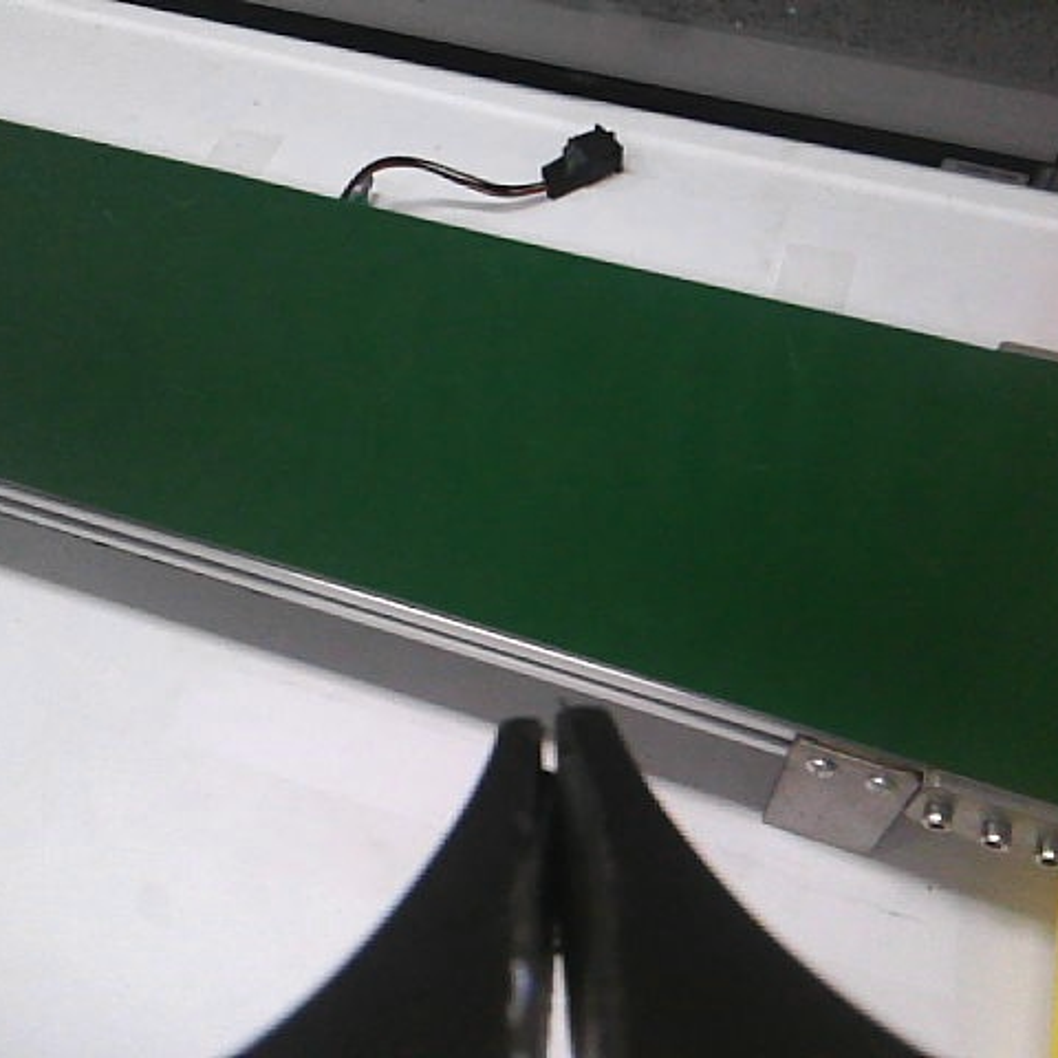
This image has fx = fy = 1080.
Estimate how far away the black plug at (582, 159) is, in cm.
51.4
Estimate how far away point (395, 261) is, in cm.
38.7
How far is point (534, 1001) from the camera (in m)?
0.067
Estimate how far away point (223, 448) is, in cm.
34.4
